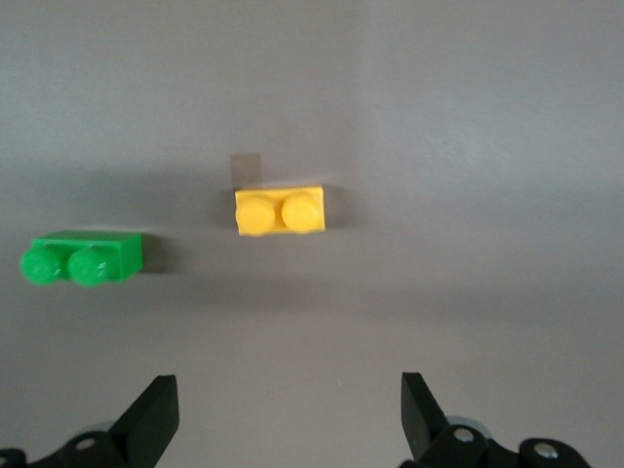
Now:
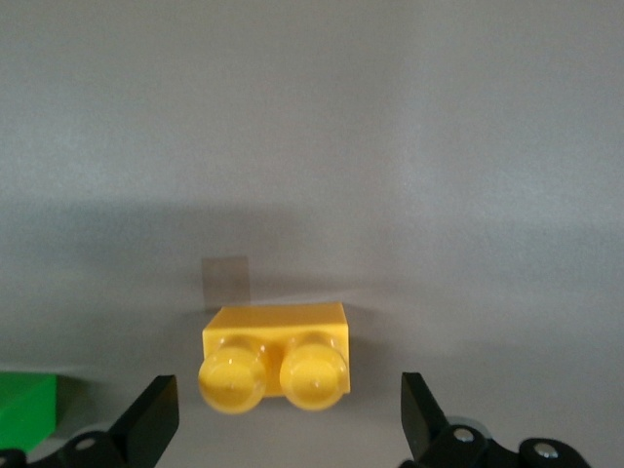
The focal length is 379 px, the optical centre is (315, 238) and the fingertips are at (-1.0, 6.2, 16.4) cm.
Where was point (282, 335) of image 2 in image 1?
[283, 195]
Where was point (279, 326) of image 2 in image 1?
[281, 190]
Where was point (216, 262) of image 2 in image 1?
[239, 158]
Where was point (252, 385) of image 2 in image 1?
[266, 215]
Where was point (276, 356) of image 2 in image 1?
[279, 207]
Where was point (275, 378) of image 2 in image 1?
[280, 217]
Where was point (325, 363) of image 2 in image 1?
[309, 205]
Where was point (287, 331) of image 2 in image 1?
[285, 193]
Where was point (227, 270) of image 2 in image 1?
[246, 163]
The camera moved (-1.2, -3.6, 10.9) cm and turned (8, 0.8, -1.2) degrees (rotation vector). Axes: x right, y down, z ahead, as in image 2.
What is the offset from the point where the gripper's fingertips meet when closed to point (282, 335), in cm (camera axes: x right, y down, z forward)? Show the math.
Same point in image 1: (283, 195)
Lens distortion: small
Corrected for the turn = (283, 195) rotated by (-8, -0.8, 1.2) degrees = (278, 247)
Disparity in y = 247 − 335 = -88 px
Pixels from centre = 247 − 238 = 9 px
Depth = (focal length × move down − pixels from centre × move ahead) ÷ disparity = (379 × (-3.6) − 9 × 10.9) ÷ (-88) = (-1364.4 − 98.1) ÷ (-88) = -1462.5 ÷ (-88) = 16.6 cm
Right of the camera = (x − centre x) × depth ÷ focal length = (282 − 315) × 16.6 ÷ 379 = -1.4 cm
Down from the camera = (y − centre y) × depth ÷ focal length = (335 − 238) × 16.6 ÷ 379 = 4.2 cm
From the fingertips = (right, down, depth) − fingertips = (-1.4, 4.2, 16.6) − (-1.0, 6.2, 16.4) = (-0.4, -2.0, 0.2) cm
Between the fingers? no
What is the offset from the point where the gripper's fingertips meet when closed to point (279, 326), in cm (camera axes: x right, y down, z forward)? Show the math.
Same point in image 1: (281, 190)
Lens distortion: small
Corrected for the turn = (281, 190) rotated by (-8, -0.8, 1.2) degrees = (276, 242)
Disparity in y = 242 − 326 = -84 px
Pixels from centre = 242 − 238 = 4 px
Depth = (focal length × move down − pixels from centre × move ahead) ÷ disparity = (379 × (-3.6) − 4 × 10.9) ÷ (-84) = (-1364.4 − 43.6) ÷ (-84) = -1408 ÷ (-84) = 16.8 cm
Right of the camera = (x − centre x) × depth ÷ focal length = (279 − 315) × 16.8 ÷ 379 = -1.6 cm
Down from the camera = (y − centre y) × depth ÷ focal length = (326 − 238) × 16.8 ÷ 379 = 3.9 cm
From the fingertips = (right, down, depth) − fingertips = (-1.6, 3.9, 16.8) − (-1.0, 6.2, 16.4) = (-0.6, -2.3, 0.4) cm
Between the fingers? no
